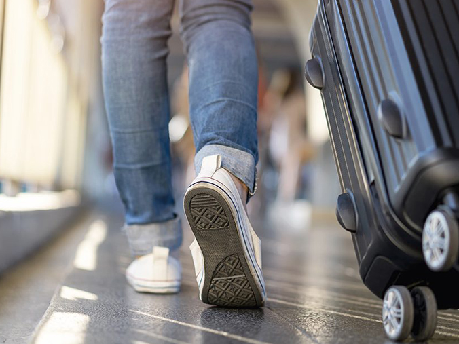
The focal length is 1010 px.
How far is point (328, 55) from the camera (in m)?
1.57
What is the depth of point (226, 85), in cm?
163.0
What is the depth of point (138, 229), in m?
1.78
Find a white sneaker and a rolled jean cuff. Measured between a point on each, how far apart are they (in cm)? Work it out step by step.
White sneaker: pixel (223, 240), depth: about 152.2 cm
Rolled jean cuff: pixel (231, 163), depth: about 157.8 cm
Gap in the image plane: about 11.8 cm
Depth gap = 157.8 - 152.2 = 5.6 cm
Straight-line distance = sqrt(gap in the image plane^2 + depth gap^2) = sqrt(11.8^2 + 5.6^2) = 13.1 cm
